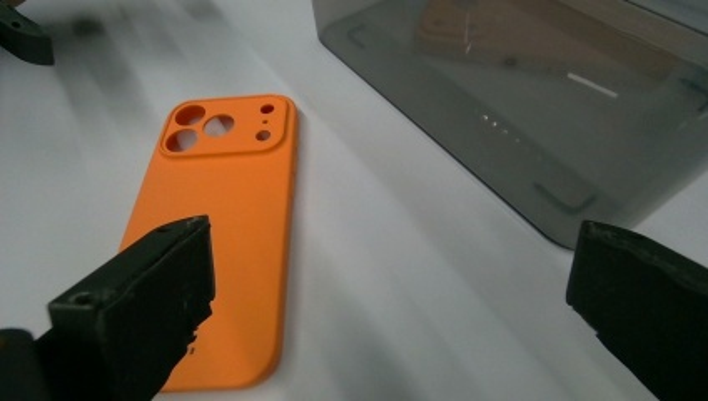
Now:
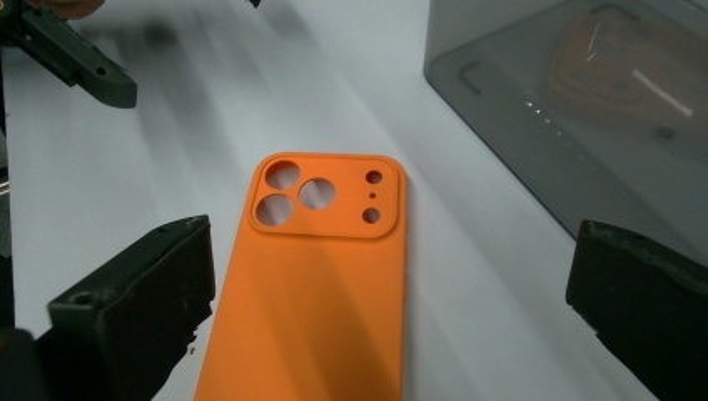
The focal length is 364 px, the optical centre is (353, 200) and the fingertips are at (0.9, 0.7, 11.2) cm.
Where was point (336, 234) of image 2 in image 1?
[232, 151]
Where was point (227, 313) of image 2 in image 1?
[138, 220]
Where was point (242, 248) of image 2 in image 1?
[154, 171]
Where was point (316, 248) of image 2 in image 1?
[216, 164]
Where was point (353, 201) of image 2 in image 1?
[248, 127]
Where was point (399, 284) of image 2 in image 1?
[285, 182]
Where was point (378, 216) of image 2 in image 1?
[268, 135]
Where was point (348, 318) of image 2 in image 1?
[241, 218]
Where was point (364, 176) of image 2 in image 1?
[259, 109]
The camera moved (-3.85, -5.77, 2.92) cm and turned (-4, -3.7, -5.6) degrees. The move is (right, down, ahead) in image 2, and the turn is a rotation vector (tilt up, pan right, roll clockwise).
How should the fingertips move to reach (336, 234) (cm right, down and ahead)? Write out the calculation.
In image 1: (232, 151)
Lens distortion: small
Without the rotation = (232, 151) rotated by (4, 3.7, 5.6) degrees = (263, 116)
Disparity in y = 116 − 234 = -118 px
Pixels from centre = 116 − 200 = -84 px
Depth = (focal length × move down − pixels from centre × move ahead) / disparity = (364 × (-5.77) − (-84) × 2.92) / (-118) = (-2100.28 − (-245.28)) / (-118) = -1855 / (-118) = 15.7 cm
Right of the camera = (x − centre x) × depth / focal length = (336 − 353) × 15.7 / 364 = -0.7 cm
Down from the camera = (y − centre y) × depth / focal length = (234 − 200) × 15.7 / 364 = 1.5 cm
Offset = (right, down, depth) − fingertips = (-0.7, 1.5, 15.7) − (0.9, 0.7, 11.2) = (-1.6, 0.8, 4.5) cm
Between the fingers? no
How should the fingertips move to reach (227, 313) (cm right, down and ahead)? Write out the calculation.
In image 1: (138, 220)
Lens distortion: small
Without the rotation = (138, 220) rotated by (4, 3.7, 5.6) degrees = (169, 175)
Disparity in y = 175 − 313 = -138 px
Pixels from centre = 175 − 200 = -25 px
Depth = (focal length × move down − pixels from centre × move ahead) / disparity = (364 × (-5.77) − (-25) × 2.92) / (-138) = (-2100.28 − (-73)) / (-138) = -2027.28 / (-138) = 14.7 cm
Right of the camera = (x − centre x) × depth / focal length = (227 − 353) × 14.7 / 364 = -5.1 cm
Down from the camera = (y − centre y) × depth / focal length = (313 − 200) × 14.7 / 364 = 4.6 cm
Offset = (right, down, depth) − fingertips = (-5.1, 4.6, 14.7) − (0.9, 0.7, 11.2) = (-6.0, 3.9, 3.5) cm
Between the fingers? no
